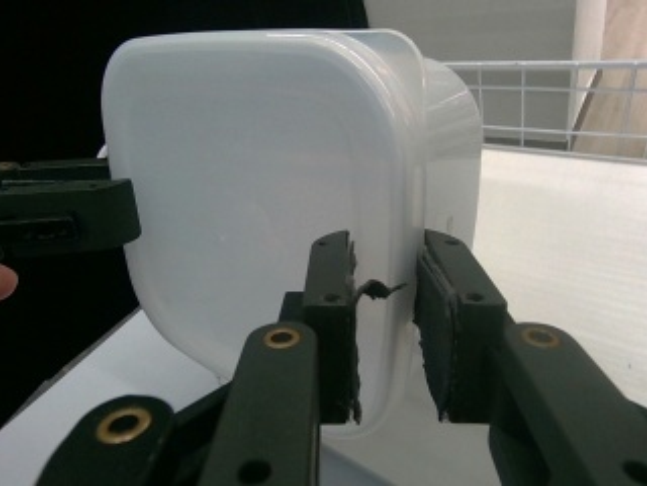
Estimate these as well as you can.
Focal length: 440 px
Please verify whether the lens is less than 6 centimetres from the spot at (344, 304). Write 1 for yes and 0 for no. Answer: 0
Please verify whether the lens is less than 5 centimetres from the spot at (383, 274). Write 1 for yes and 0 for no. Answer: 0
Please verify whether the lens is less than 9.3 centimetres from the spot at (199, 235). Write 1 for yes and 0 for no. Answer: 0
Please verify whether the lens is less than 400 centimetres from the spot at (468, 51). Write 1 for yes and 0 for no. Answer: 1
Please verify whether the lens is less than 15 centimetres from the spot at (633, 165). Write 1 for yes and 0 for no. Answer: 0
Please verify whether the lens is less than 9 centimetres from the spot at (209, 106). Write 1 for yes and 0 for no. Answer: 0
